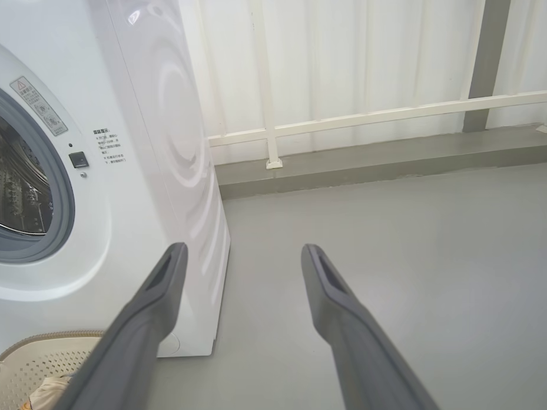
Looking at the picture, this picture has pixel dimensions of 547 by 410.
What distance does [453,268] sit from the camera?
0.782 m

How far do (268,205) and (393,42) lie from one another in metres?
0.771

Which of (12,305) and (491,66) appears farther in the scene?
(491,66)

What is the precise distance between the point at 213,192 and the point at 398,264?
1.765 ft

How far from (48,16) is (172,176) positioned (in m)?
0.258

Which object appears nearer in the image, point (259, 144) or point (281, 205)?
point (281, 205)

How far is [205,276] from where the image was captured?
0.616 meters

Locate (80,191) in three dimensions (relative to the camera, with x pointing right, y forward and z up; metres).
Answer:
(-0.294, 0.410, 0.022)

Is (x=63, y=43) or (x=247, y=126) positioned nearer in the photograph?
(x=63, y=43)

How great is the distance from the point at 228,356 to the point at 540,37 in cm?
156.6

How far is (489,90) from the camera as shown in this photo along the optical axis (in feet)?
4.184

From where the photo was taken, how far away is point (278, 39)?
3.878 ft

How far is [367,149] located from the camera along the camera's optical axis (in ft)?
4.590

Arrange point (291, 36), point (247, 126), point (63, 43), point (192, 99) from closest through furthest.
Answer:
point (63, 43)
point (192, 99)
point (291, 36)
point (247, 126)

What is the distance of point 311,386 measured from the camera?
1.761 ft

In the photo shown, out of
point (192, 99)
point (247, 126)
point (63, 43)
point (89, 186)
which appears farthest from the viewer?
point (247, 126)

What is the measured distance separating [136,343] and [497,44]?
1561 millimetres

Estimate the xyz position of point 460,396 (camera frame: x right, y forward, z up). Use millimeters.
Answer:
(325, 508, -332)

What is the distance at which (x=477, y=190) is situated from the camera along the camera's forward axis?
1102mm

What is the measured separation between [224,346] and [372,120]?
108.4 centimetres

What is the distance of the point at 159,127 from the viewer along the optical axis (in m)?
0.454

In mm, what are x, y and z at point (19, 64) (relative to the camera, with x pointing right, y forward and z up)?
(-313, 326, 177)

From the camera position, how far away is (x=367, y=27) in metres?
1.153
